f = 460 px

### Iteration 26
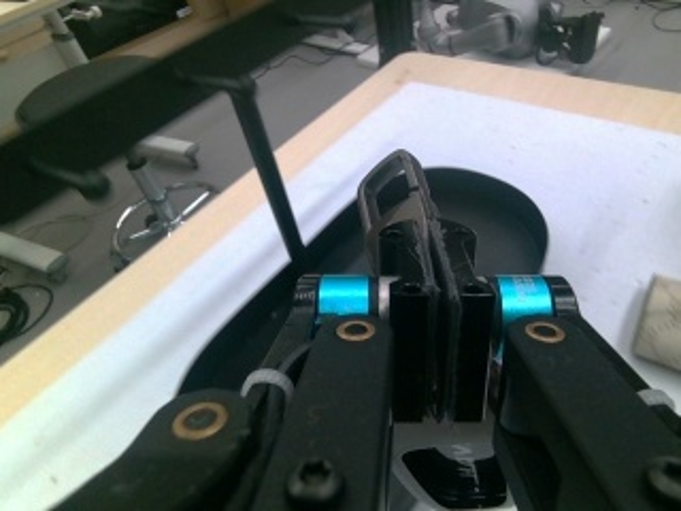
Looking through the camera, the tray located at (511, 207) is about 34.9 cm away.

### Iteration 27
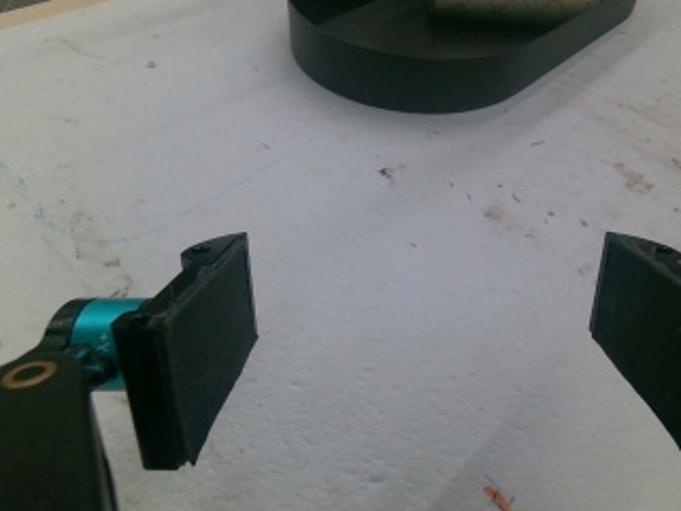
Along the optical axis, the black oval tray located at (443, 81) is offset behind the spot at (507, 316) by 6.4 cm.
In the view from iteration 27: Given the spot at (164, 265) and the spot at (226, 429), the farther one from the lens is the spot at (164, 265).
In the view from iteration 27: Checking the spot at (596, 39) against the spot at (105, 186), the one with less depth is the spot at (105, 186).
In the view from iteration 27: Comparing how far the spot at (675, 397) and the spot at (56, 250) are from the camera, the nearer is the spot at (675, 397).
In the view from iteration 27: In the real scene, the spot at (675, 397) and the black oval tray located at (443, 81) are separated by 18.5 cm, point to point.
